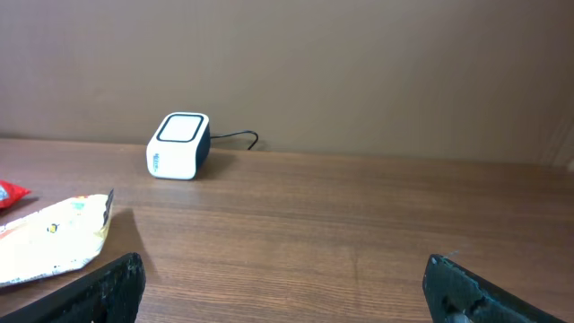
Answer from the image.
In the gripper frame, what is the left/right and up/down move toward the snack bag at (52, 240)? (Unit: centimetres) Move 25.0 cm to the left and 13.6 cm down.
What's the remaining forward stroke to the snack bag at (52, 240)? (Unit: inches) It's 6.8 in.
